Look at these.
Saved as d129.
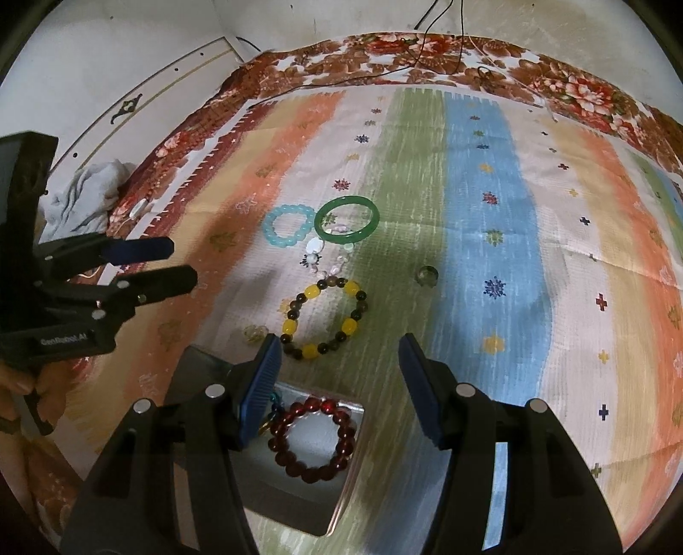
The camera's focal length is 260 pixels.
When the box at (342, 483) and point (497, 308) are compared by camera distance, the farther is point (497, 308).
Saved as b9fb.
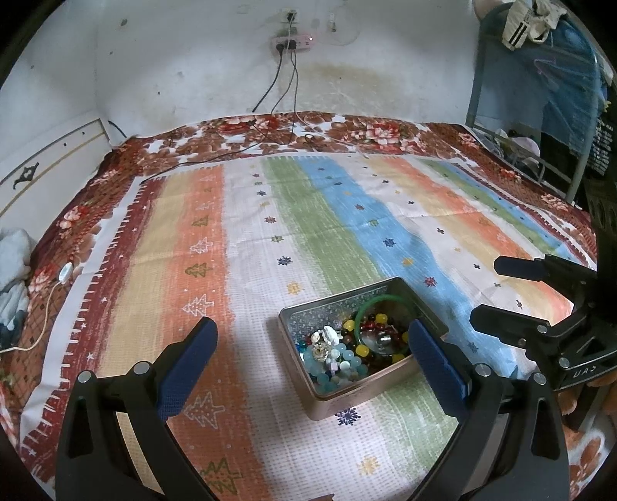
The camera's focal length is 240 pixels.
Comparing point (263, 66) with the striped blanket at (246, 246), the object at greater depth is point (263, 66).
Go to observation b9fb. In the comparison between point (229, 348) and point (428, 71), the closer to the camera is point (229, 348).
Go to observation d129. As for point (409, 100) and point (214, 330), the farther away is point (409, 100).
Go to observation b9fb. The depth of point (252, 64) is 79.4 cm.
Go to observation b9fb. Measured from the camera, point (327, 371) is 22.1 cm away.
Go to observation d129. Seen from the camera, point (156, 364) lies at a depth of 23.2 cm.
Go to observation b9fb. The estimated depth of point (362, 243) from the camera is 40.6 cm.
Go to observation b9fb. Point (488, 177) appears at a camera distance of 84.5 cm.
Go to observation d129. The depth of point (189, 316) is 26.1 cm.
